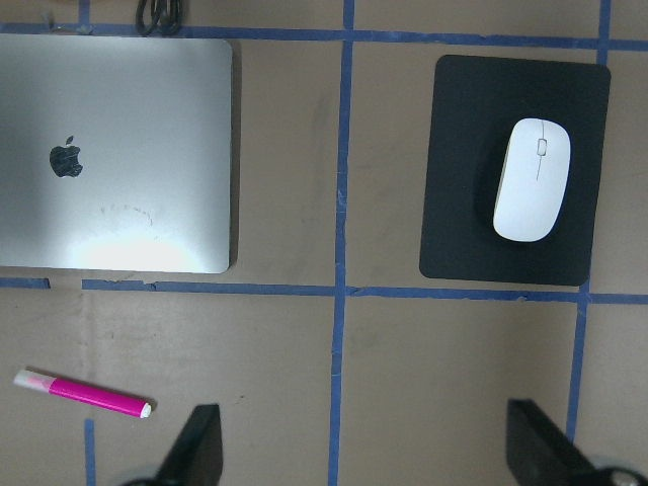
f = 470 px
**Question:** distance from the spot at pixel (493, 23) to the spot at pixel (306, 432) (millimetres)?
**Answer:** I'd say 433 millimetres.

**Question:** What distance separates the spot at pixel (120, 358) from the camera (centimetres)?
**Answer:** I'd say 46.1 centimetres.

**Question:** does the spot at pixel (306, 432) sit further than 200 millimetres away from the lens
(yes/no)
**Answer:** yes

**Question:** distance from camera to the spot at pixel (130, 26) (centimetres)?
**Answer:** The depth is 42.6 centimetres.

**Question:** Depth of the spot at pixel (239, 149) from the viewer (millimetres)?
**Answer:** 440 millimetres.

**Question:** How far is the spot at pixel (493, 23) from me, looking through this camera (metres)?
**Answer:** It's about 0.431 metres away.

